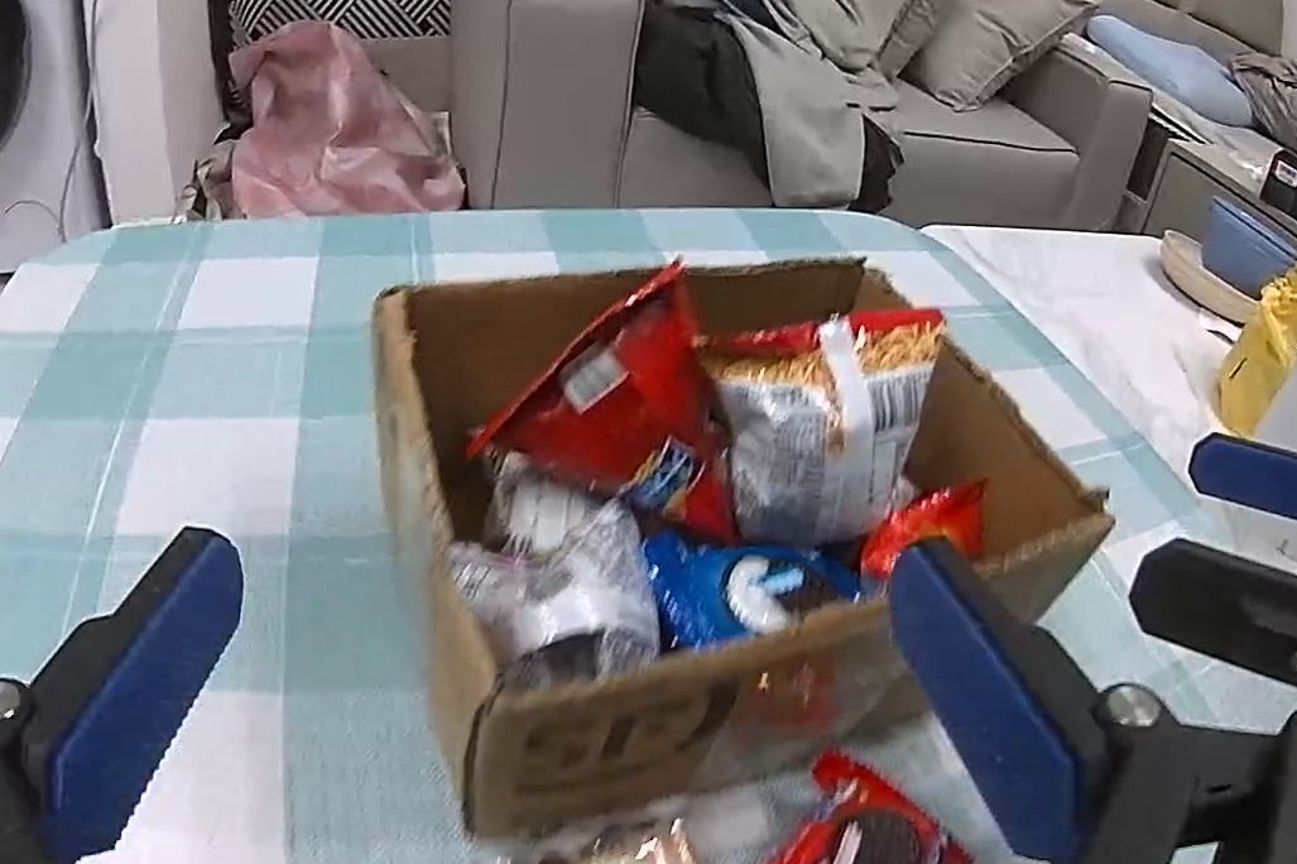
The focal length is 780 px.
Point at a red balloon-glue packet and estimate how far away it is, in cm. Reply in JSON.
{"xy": [618, 418], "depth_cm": 28.8}
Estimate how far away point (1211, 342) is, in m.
0.872
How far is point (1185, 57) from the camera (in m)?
1.972
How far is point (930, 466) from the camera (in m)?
0.334
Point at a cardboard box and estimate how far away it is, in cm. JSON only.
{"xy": [539, 761], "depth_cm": 19.9}
